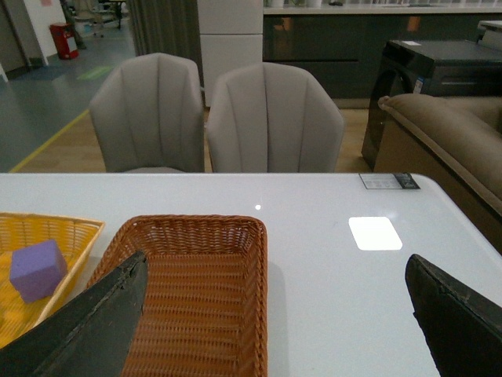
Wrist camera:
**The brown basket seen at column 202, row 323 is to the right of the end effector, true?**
no

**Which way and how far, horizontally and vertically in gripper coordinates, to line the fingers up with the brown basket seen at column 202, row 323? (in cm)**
It's 7.7 centimeters left and 31.2 centimeters down in the gripper's frame.

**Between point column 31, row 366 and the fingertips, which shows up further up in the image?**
The fingertips are further up in the image.

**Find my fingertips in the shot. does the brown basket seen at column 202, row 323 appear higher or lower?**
The brown basket seen at column 202, row 323 is lower in the shot.

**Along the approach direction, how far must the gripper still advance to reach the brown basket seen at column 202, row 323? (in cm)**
Something like 21.2 centimeters.

